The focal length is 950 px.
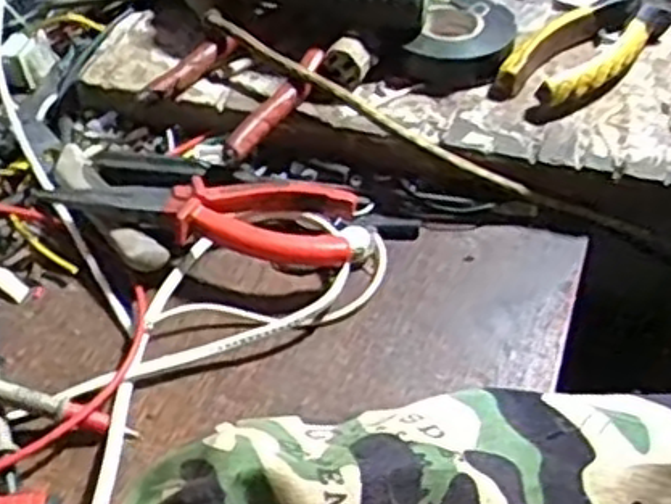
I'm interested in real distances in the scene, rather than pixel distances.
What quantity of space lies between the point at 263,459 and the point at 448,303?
0.20m

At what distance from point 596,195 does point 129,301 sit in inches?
9.34

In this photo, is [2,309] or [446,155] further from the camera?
[446,155]

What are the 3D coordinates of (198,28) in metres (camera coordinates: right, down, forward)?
(-0.079, -0.129, 0.545)

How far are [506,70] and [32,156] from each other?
0.26m

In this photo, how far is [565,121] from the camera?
0.50 m

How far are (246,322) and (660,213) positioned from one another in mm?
212

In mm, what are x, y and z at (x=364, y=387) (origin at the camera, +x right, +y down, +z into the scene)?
(13, 59, 415)

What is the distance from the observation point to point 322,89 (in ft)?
1.66

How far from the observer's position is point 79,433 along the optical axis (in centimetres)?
38.7

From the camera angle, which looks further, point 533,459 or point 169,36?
point 169,36

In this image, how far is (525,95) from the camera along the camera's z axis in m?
0.52

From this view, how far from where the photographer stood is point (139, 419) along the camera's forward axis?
1.309 feet

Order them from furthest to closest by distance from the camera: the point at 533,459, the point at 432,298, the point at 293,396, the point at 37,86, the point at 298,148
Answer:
1. the point at 37,86
2. the point at 298,148
3. the point at 432,298
4. the point at 293,396
5. the point at 533,459

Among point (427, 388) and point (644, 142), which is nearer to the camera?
point (427, 388)

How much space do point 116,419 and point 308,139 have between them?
194mm

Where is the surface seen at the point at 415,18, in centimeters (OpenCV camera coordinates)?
(4.4, -12.8, 52.3)

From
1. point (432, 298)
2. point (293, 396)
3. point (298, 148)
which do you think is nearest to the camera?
point (293, 396)

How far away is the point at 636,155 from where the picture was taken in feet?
1.59

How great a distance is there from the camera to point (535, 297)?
458 millimetres

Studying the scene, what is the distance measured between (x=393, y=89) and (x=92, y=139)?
16.9 centimetres

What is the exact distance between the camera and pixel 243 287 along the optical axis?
45.5cm

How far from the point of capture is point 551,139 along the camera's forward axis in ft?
1.63
